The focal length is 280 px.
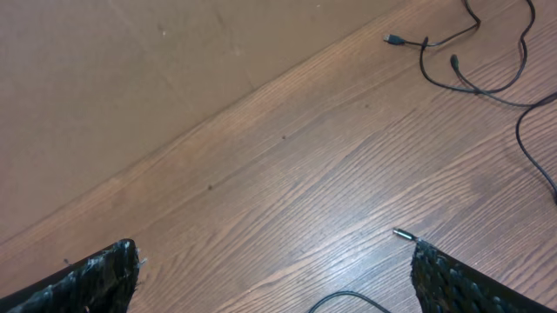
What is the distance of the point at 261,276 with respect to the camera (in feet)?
1.556

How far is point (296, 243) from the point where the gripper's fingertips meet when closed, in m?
0.408

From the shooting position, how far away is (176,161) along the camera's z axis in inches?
24.83

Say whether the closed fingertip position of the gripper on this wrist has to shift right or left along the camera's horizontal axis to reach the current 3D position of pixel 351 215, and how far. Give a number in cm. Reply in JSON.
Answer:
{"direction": "right", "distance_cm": 12.3}

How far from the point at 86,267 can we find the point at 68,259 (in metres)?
0.668

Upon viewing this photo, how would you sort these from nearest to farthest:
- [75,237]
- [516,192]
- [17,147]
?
1. [516,192]
2. [17,147]
3. [75,237]

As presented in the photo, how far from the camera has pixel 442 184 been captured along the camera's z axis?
471 millimetres

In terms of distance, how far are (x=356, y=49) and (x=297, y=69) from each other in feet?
0.472

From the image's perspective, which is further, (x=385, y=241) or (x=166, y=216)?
(x=166, y=216)

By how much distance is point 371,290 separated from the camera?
0.426m

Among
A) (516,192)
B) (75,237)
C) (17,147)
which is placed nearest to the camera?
(516,192)

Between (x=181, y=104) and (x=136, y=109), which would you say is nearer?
(x=136, y=109)

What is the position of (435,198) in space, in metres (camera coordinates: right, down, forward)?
(0.257, 0.069, 0.463)

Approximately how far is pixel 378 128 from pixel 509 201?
23.6 centimetres

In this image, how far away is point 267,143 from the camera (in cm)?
59.3

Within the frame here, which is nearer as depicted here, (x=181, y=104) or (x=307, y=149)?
(x=307, y=149)

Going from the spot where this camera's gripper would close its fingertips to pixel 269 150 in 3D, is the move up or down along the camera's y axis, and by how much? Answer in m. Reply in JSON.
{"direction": "up", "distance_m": 0.047}

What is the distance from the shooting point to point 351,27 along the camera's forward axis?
2.193ft

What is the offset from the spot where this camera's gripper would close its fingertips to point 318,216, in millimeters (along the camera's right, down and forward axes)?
(68, 70, 403)

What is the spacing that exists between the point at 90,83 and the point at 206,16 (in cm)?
23.4

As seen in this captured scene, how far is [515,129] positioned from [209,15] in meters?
0.568

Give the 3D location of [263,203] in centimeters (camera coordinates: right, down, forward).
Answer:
(-3.1, 8.8, 53.4)

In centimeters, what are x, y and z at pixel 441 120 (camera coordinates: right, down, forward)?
(30.1, -6.8, 52.2)

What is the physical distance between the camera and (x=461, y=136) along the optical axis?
50.0 cm

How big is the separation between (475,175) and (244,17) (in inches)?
19.37

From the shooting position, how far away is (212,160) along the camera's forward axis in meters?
0.608

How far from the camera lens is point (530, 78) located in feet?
1.696
